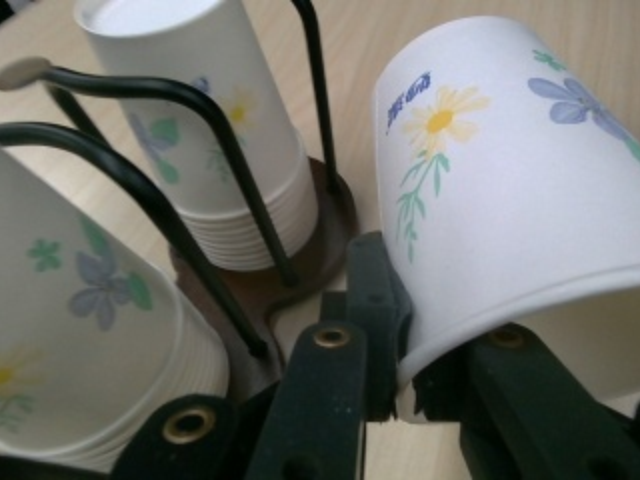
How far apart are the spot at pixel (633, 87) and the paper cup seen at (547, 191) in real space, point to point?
They're about 11.7 inches apart.
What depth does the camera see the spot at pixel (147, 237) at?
I'd estimate 10.6 inches.
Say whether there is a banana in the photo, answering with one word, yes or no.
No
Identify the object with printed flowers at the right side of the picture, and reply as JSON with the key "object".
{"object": "paper cup"}
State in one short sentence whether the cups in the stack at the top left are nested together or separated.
The cups in that stack are nested together.
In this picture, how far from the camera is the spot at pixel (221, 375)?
I'd say 7.5 inches.
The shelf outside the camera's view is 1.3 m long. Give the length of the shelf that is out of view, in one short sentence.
The shelf is 1.3 m long.
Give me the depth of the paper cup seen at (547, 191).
2.8 inches or so.
